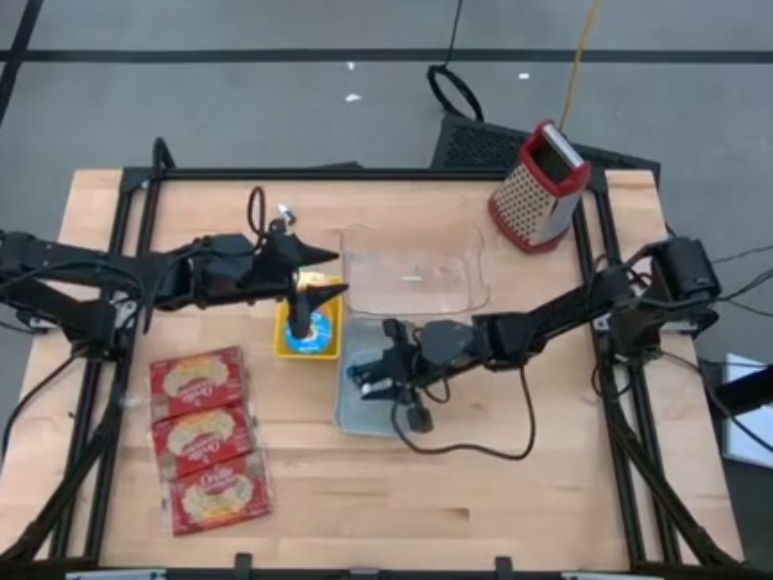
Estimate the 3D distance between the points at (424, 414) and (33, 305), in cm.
57.7
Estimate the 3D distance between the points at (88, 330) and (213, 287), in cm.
28.6
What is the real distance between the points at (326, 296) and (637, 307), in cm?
41.0
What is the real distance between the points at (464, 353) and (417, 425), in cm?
13.4
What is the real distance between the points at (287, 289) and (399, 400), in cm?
24.2
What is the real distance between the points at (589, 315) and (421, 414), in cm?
27.5
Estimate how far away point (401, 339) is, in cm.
90.9
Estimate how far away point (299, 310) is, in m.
0.773
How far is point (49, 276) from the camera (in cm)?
70.3
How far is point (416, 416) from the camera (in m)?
0.826
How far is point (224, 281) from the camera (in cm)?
72.3
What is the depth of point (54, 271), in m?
0.693
